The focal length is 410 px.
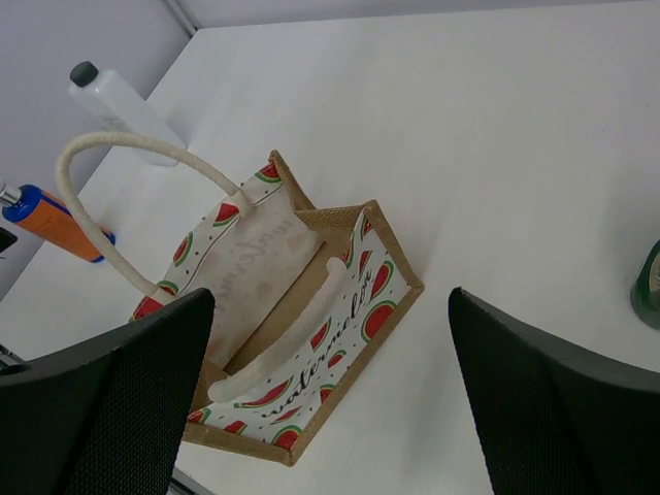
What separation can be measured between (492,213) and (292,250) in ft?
0.701

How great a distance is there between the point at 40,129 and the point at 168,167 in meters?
0.223

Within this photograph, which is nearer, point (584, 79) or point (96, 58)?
point (584, 79)

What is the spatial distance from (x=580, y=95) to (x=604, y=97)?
0.079 feet

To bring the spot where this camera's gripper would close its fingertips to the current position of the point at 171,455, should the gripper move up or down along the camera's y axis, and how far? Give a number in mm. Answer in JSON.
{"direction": "down", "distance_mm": 41}

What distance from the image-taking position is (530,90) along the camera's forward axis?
0.471 meters

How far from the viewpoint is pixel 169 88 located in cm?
78.0

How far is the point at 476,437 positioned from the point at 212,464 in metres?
0.257

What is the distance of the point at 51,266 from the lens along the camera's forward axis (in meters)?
0.652

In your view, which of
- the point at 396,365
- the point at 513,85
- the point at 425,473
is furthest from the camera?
the point at 513,85

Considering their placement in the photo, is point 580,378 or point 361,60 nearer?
point 580,378

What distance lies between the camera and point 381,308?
360 mm

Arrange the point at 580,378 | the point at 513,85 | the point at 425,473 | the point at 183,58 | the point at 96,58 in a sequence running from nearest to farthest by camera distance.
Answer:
the point at 580,378
the point at 425,473
the point at 513,85
the point at 96,58
the point at 183,58

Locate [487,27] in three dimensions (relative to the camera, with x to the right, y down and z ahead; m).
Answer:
(0.209, -0.306, 0.546)

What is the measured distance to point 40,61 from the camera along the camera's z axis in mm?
639

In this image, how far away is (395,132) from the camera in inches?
20.34

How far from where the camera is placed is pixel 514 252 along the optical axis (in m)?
0.391

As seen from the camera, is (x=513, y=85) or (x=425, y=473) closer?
(x=425, y=473)

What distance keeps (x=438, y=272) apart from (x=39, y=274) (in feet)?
2.093

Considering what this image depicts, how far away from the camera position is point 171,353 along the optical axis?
11.3 centimetres

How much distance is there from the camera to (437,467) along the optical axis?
33.1 cm

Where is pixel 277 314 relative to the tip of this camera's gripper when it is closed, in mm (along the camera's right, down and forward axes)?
(-62, 54, 304)

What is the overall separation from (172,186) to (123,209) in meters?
0.097

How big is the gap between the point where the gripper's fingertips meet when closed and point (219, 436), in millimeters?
210

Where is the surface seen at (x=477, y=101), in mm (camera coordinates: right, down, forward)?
(176, -183, 491)

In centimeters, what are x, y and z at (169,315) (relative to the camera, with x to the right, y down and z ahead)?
(-4.7, 1.8, 11.4)

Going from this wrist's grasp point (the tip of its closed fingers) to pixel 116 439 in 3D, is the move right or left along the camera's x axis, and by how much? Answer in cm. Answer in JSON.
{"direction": "left", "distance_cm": 4.5}
